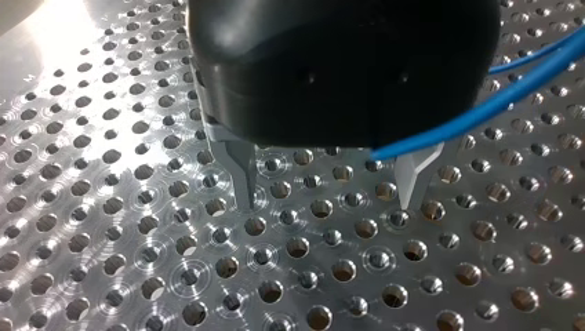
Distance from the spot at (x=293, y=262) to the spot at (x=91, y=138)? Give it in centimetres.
12.1 cm

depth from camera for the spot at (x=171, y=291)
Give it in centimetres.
15.9 cm

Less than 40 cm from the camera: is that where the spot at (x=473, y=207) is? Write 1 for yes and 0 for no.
1

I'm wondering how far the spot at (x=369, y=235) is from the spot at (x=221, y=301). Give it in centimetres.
6.3 cm

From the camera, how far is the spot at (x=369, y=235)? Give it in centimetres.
16.9 cm

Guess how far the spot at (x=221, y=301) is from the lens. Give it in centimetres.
15.6 cm

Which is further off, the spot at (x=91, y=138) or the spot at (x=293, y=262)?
the spot at (x=91, y=138)

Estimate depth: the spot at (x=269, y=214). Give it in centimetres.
17.5 cm

